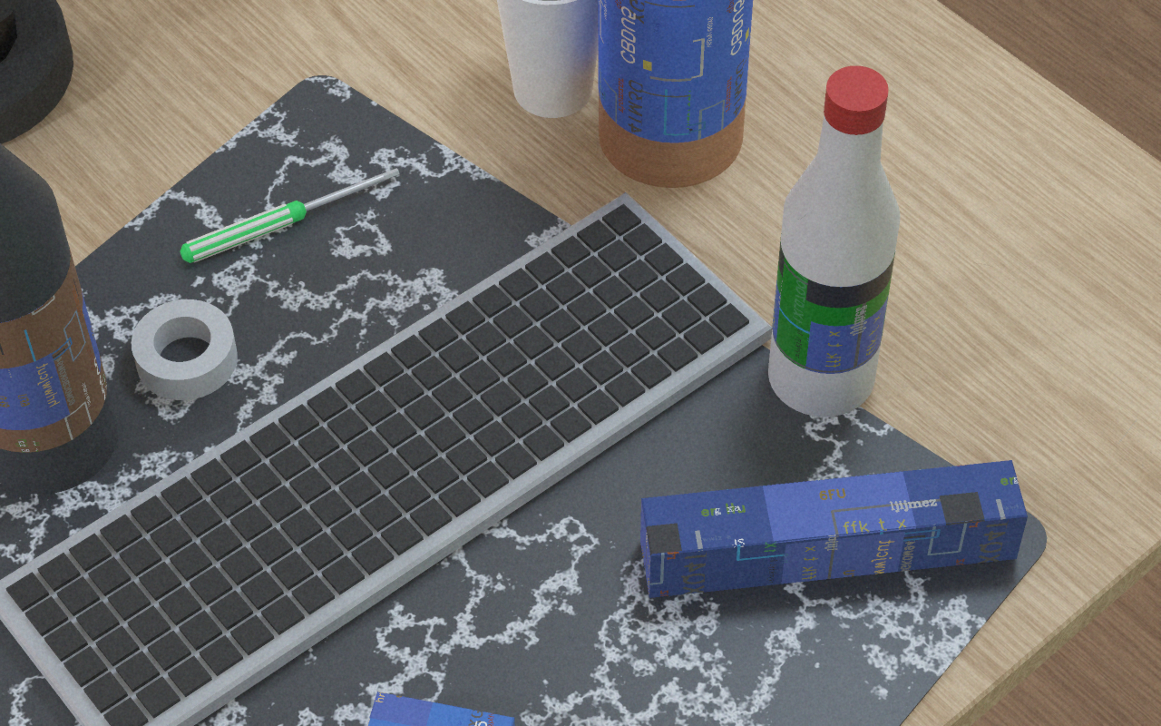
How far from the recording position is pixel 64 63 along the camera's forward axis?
4.772 feet

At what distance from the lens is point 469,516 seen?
49.60 inches

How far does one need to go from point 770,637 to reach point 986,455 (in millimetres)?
169

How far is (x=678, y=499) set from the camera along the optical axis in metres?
1.231

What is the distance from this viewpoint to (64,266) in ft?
3.874

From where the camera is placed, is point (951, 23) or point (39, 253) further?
point (951, 23)

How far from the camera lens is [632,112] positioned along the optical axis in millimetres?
1376

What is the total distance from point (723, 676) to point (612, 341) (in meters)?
0.212

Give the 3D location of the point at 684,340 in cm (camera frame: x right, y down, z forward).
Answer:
(5.8, -1.2, 132.9)

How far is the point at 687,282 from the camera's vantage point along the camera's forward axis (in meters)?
1.350

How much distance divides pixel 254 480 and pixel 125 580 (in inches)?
3.45

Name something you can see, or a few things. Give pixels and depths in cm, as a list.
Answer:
- keyboard (374, 474): 127.3 cm
- screwdriver (266, 222): 138.7 cm

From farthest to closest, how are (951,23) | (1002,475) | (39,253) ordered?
(951,23)
(1002,475)
(39,253)

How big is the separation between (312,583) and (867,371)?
1.055ft

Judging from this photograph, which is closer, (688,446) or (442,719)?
(442,719)

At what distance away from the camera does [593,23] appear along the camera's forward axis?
139.5 centimetres

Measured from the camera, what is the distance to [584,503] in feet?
4.203

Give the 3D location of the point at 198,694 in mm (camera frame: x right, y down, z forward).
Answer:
(-193, 167, 1197)
